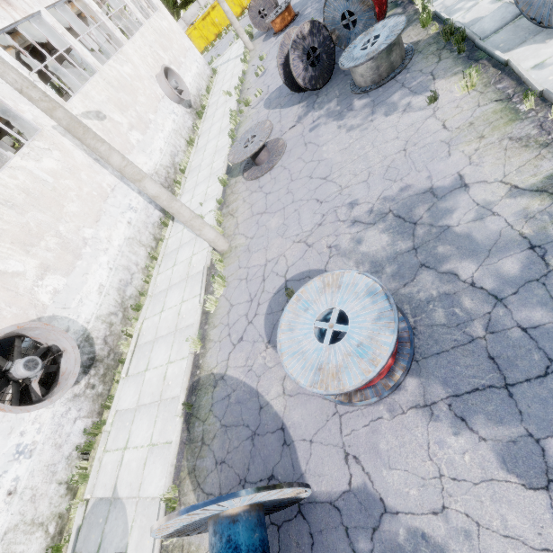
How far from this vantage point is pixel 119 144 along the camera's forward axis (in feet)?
43.1

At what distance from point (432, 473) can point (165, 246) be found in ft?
38.0

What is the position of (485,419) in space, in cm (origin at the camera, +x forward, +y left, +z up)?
(365, -265, -181)

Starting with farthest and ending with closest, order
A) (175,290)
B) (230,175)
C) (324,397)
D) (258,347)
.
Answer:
(230,175), (175,290), (258,347), (324,397)

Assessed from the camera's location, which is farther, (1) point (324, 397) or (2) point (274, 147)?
(2) point (274, 147)

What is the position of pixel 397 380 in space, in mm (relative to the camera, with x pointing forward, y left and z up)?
(4406, -1858, -1595)

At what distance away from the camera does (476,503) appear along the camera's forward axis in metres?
3.34

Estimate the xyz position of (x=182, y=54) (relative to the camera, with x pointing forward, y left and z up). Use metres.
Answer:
(21.55, 7.03, 16.69)

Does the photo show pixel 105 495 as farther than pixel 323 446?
Yes

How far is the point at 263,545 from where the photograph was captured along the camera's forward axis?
3472 mm

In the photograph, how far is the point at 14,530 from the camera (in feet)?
21.4

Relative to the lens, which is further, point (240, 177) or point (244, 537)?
point (240, 177)

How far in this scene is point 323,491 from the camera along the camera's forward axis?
431 centimetres

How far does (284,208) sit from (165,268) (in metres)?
5.66

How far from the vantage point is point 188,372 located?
7319 millimetres

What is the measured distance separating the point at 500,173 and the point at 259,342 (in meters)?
5.71

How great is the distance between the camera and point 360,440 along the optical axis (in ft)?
14.3

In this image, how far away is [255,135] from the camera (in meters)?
10.4

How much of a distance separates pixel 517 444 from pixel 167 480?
6.09 m

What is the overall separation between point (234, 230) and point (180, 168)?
8.36 metres

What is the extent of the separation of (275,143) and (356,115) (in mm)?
3339

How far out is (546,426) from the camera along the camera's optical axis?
3310mm

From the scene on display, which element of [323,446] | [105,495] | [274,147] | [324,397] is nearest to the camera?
[323,446]
